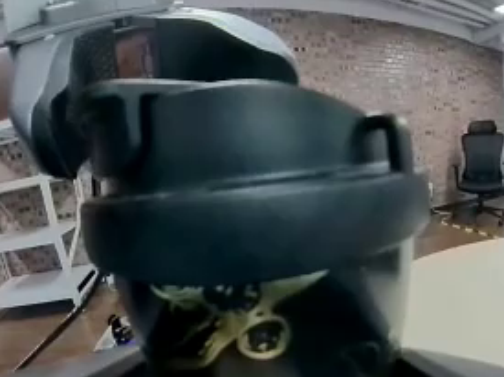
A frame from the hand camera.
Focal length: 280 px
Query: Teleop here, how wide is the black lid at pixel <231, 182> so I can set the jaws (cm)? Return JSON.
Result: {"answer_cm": 3.4}
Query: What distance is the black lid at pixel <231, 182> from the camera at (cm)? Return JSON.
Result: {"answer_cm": 4.7}
